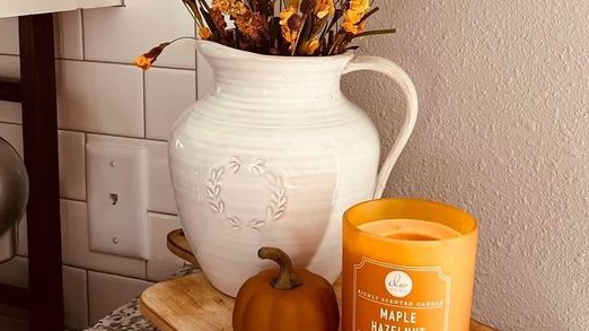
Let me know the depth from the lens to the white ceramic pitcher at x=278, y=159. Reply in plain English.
79.1 cm.
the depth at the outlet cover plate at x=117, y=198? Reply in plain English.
I'd estimate 109.3 cm.
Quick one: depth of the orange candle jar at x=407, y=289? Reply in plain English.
It's roughly 72.0 cm from the lens.
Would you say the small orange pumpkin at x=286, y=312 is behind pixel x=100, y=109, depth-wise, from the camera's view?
No.
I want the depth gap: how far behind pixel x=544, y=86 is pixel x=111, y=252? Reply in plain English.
Roughly 20.7 cm farther from the camera.
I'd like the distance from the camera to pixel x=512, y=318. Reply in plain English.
Pixel x=512, y=318 sits about 93.9 cm away.
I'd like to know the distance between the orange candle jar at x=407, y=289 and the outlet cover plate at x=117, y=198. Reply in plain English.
approx 44.6 cm
